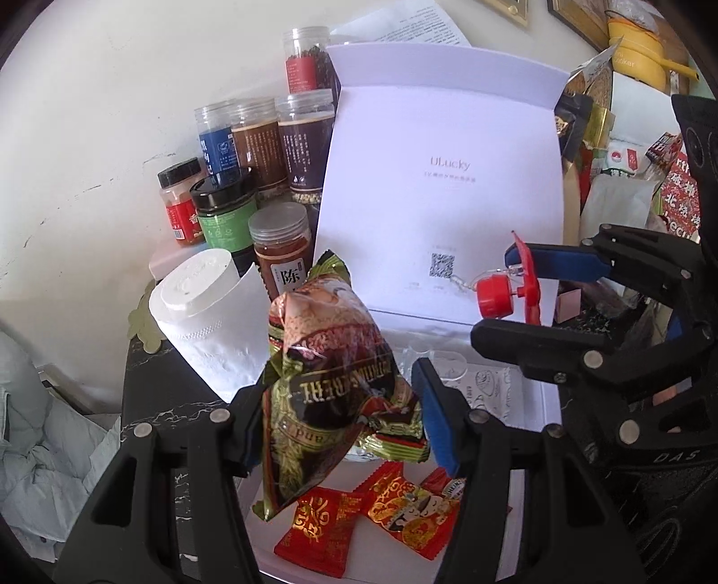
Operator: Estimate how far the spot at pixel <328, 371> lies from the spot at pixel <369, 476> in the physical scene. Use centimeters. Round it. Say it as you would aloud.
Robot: Fifteen centimetres.
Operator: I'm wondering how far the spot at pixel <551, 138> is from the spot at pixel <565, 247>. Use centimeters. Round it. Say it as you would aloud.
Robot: Sixteen centimetres.
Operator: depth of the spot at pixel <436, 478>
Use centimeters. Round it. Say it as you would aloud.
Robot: Seventeen centimetres.
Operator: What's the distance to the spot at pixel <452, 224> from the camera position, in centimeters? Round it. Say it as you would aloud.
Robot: Twenty-one centimetres.
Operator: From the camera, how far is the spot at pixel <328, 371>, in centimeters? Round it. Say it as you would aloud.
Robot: Seven centimetres.
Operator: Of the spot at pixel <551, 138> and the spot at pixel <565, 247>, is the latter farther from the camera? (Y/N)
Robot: N.
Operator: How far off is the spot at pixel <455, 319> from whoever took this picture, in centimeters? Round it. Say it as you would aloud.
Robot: Twenty-two centimetres.
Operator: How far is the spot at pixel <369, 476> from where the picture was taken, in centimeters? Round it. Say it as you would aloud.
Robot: Seventeen centimetres.
